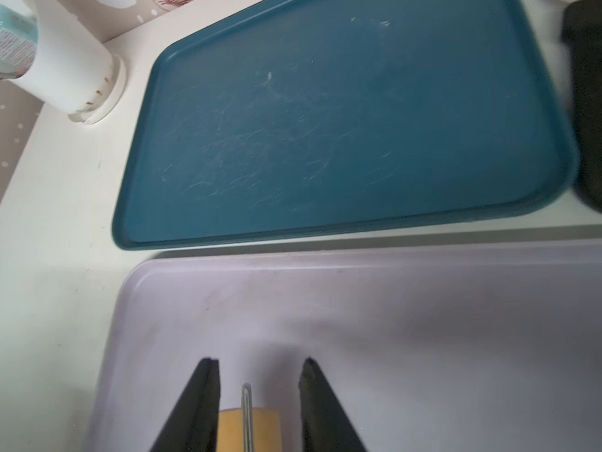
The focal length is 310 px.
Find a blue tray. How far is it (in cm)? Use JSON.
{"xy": [360, 105], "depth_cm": 25.8}
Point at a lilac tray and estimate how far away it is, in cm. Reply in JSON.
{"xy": [502, 358], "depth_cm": 16.3}
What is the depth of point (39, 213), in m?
0.446
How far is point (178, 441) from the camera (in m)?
0.061
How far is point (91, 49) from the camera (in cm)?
42.2
